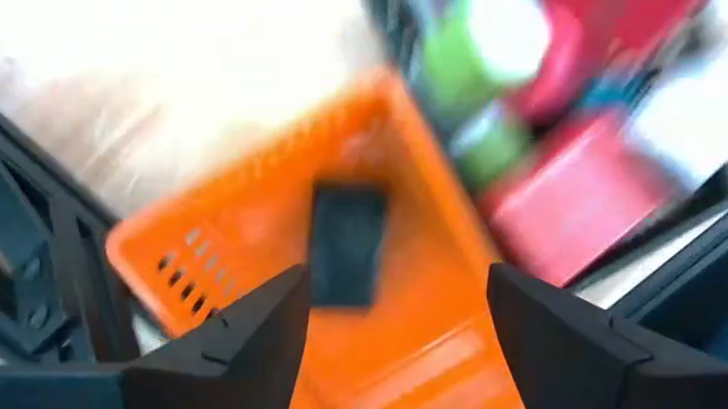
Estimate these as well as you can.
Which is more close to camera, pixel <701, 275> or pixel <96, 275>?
pixel <96, 275>

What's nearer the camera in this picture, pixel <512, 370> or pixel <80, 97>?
pixel <512, 370>

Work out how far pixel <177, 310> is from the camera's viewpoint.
about 14.9 cm

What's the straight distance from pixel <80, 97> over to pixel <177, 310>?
about 10.5 cm

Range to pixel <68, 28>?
about 16.8 cm

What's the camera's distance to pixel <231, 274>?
about 19.4 cm

